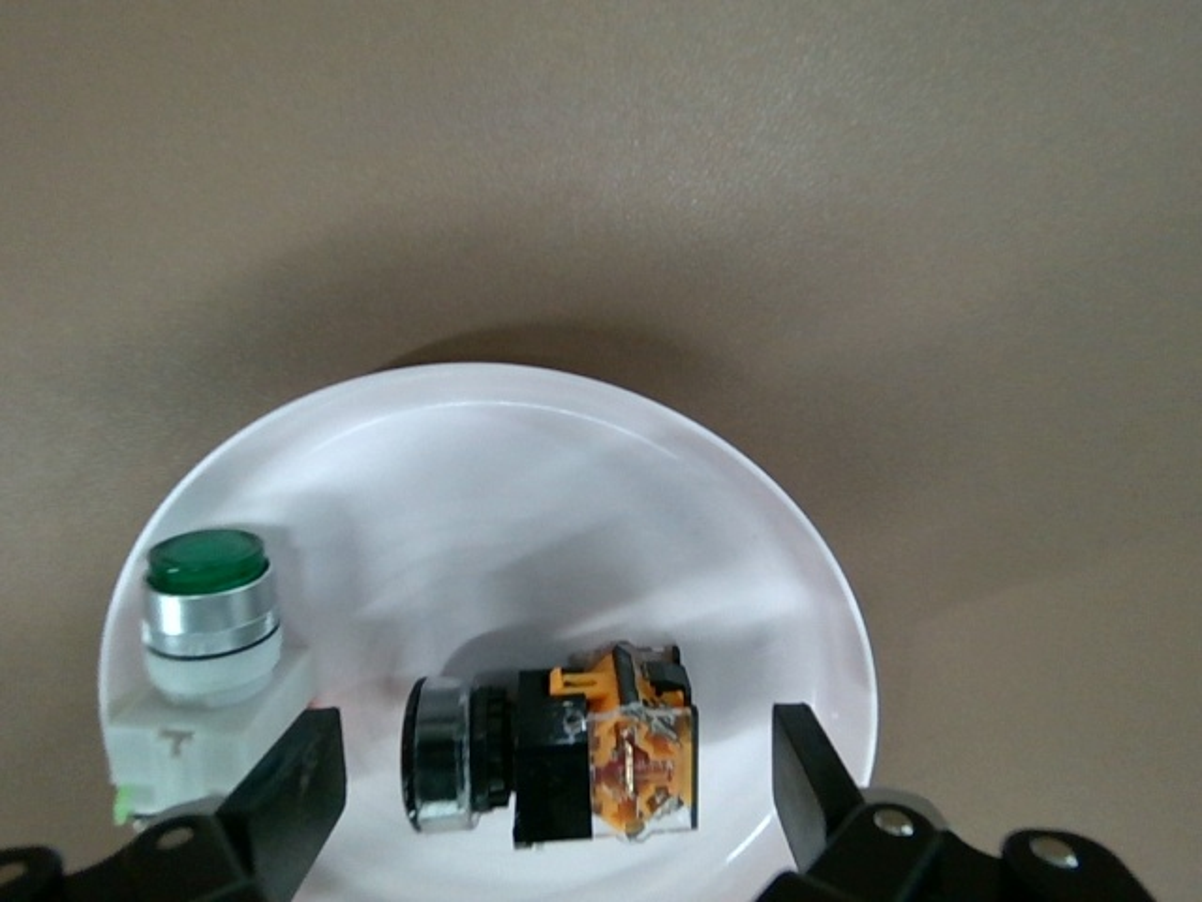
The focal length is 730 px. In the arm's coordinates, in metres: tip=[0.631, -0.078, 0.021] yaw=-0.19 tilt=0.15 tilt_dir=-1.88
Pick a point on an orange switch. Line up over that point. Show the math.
Orange switch: pixel (566, 762)
Spot straight below the gripper: (559, 700)
Gap right in the picture ≈ 0.001 m
Gap up in the picture ≈ -0.012 m
Picture right, in the arm's axes = (cos(yaw), sin(yaw)) = (cos(-0.19), sin(-0.19)) = (0.982, -0.189)
Picture up, in the arm's axes = (-sin(yaw), cos(yaw)) = (0.189, 0.982)
Move = gap right × picture right + gap up × picture up = 0.001 × (0.982, -0.189) + (-0.012) × (0.189, 0.982) = (-0.001, -0.012) m
Target = tip + move = (0.631, -0.078) + (-0.001, -0.012) = (0.630, -0.090) m
Distance to move = √((-0.001)² + (-0.012)²) = 0.012 m
Lined up already (within 0.02 m)? 0.012 < 0.02, so yes
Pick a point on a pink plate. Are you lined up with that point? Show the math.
Pink plate: pixel (528, 489)
Spot straight below the gripper: (559, 700)
Gap right in the picture ≈ -0.007 m
Gap up in the picture ≈ 0.047 m
Picture right, in the arm's axes = (cos(yaw), sin(yaw)) = (cos(-0.19), sin(-0.19)) = (0.982, -0.189)
Picture up, in the arm's axes = (-sin(yaw), cos(yaw)) = (0.189, 0.982)
Move = gap right × picture right + gap up × picture up = -0.007 × (0.982, -0.189) + 0.047 × (0.189, 0.982) = (0.002, 0.047) m
Target = tip + move = (0.631, -0.078) + (0.002, 0.047) = (0.633, -0.031) m
Distance to move = √(0.002² + 0.047²) = 0.047 m
Lined up (within 0.02 m)? 0.047 ≥ 0.02, so no
